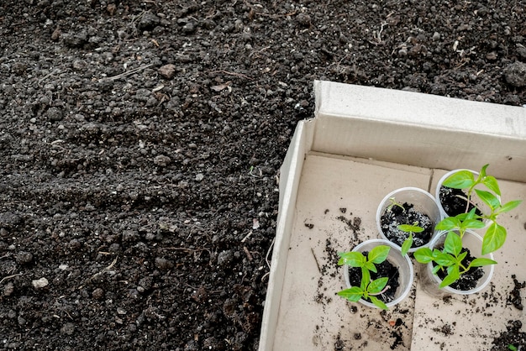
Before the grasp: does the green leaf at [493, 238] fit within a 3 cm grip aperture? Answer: yes
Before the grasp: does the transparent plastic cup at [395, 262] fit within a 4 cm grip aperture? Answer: no
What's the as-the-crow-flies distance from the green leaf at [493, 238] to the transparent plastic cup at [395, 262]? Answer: 13.8 cm
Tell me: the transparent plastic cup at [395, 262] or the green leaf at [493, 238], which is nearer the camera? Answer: the green leaf
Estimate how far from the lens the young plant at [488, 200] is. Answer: 75.4 cm
